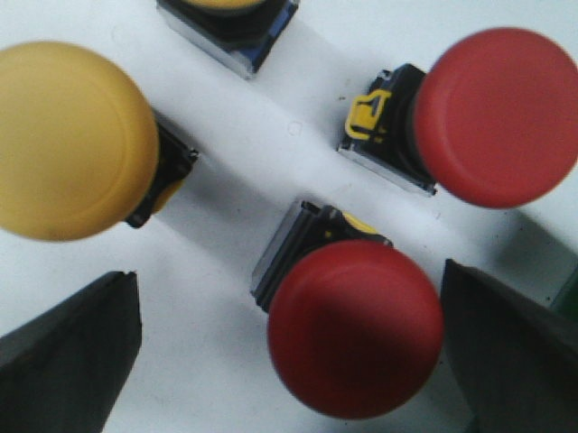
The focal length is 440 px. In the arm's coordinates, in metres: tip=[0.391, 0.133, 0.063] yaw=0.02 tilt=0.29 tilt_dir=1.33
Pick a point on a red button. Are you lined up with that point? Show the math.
Red button: pixel (356, 320)
Going straight down, the gripper lands at: (288, 324)
Offset right in the picture ≈ 0.012 m
Offset up in the picture ≈ 0.010 m
Picture right, in the arm's axes = (cos(yaw), sin(yaw)) = (cos(0.02), sin(0.02)) = (1.000, 0.020)
Picture up, in the arm's axes = (-sin(yaw), cos(yaw)) = (-0.020, 1.000)
Move = offset right × picture right + offset up × picture up = 0.012 × (1.000, 0.020) + 0.010 × (-0.020, 1.000) = (0.012, 0.010) m
New position = tip + move = (0.391, 0.133) + (0.012, 0.010) = (0.403, 0.143) m
Distance to move = √(0.012² + 0.010²) = 0.016 m
Lined up (within 0.02 m)? 0.016 < 0.02, so yes
